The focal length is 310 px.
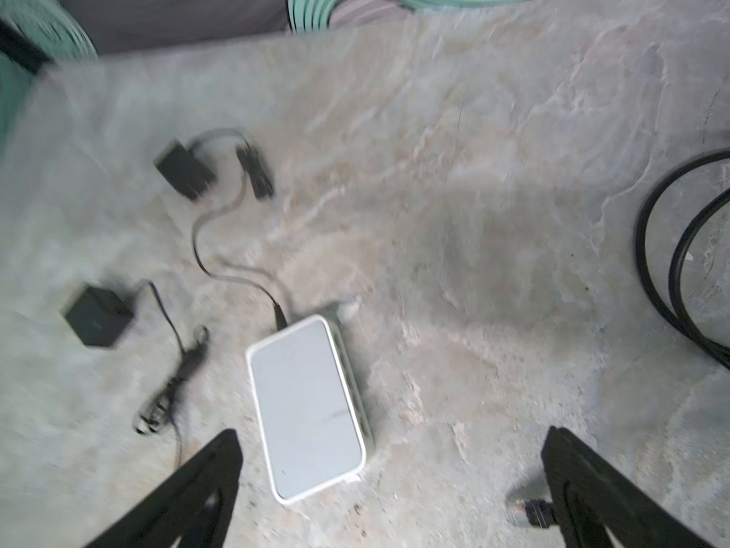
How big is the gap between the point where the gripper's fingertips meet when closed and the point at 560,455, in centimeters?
4.7

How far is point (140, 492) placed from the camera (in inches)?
10.69

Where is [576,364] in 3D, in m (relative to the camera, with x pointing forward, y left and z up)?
(0.197, -0.143, -0.057)

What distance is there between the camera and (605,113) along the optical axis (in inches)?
9.36

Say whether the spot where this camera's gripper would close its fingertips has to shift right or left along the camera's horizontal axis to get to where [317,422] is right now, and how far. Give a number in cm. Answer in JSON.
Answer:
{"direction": "left", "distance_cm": 4.0}

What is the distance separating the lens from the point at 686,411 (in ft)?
0.564

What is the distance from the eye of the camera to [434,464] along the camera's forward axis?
0.209 m

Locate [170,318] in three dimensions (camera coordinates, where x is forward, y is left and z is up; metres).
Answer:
(0.314, 0.184, -0.040)

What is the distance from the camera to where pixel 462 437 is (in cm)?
20.7

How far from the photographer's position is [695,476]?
6.42 inches

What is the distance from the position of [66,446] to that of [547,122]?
50.8 cm

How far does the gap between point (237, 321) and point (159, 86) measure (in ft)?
1.133

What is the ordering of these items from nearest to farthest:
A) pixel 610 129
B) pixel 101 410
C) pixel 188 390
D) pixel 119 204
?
1. pixel 610 129
2. pixel 188 390
3. pixel 101 410
4. pixel 119 204

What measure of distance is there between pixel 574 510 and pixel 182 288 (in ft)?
1.122

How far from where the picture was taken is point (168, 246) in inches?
13.49

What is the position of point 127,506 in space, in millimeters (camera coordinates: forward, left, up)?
(272, 192, -176)

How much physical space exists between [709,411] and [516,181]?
0.613 ft

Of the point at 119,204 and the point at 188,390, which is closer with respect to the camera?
the point at 188,390

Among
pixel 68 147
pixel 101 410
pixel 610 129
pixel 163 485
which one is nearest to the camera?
pixel 163 485

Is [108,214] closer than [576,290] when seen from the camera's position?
No

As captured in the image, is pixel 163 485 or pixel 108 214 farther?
pixel 108 214

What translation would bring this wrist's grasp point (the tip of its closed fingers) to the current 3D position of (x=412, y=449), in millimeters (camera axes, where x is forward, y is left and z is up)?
(121, -27, -66)

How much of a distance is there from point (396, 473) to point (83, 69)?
67.1cm

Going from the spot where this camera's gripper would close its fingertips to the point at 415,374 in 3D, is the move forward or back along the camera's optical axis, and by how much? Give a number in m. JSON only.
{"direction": "forward", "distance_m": 0.134}

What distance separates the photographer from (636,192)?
0.703 feet

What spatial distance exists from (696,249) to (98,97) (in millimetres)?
695

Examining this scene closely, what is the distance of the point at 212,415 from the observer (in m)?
0.272
